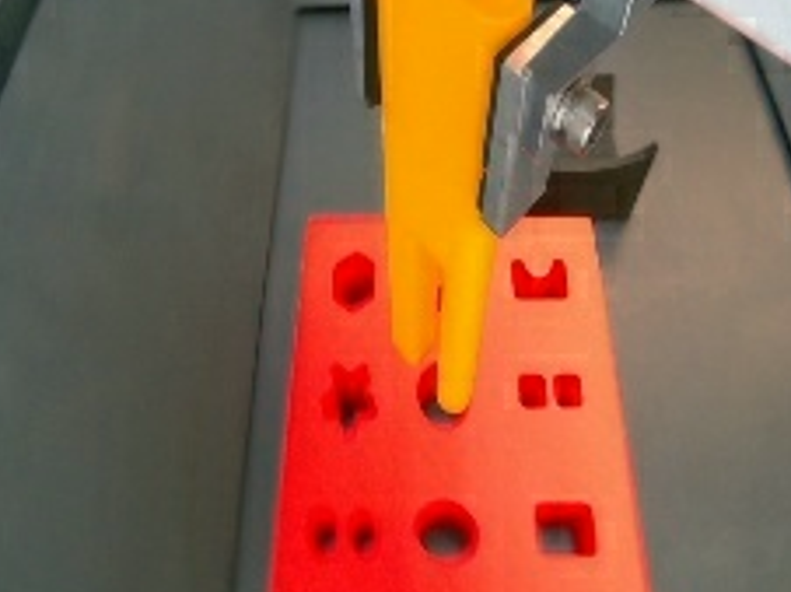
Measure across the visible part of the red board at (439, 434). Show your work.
True size ≈ 22.8 cm
Edge pixels: (288, 434), (624, 434)
Size in the image = 624 − 288 = 336 px
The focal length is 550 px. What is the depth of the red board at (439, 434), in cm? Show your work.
Distance = focal length × true size / size in the image = 550 × 22.8 / 336 = 37.3 cm
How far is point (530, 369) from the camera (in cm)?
39.0
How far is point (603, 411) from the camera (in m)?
0.376
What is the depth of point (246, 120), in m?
0.509
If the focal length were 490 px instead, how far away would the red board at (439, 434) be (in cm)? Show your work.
Distance = focal length × true size / size in the image = 490 × 22.8 / 336 = 33.2 cm
